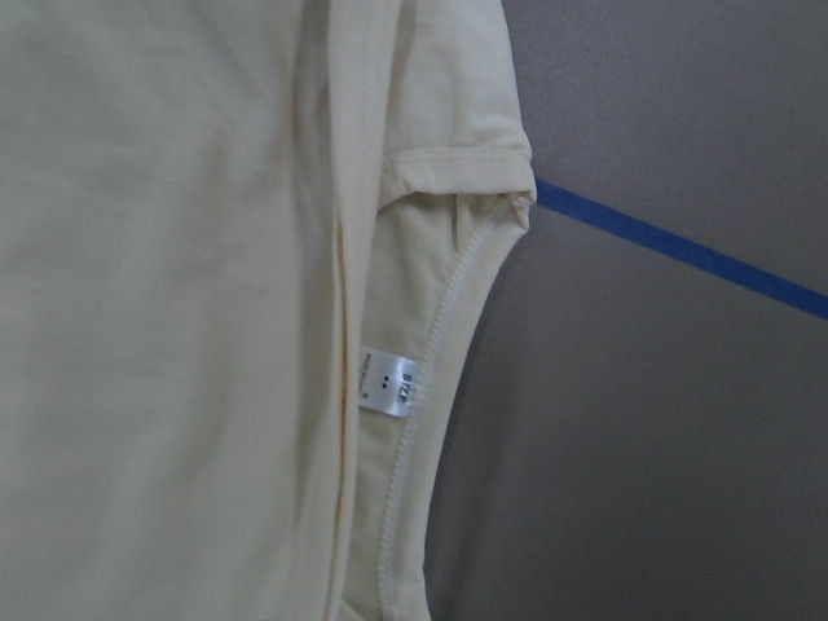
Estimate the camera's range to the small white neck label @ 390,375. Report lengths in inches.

~8.4 in.

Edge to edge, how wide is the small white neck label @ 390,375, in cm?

~1.9 cm.

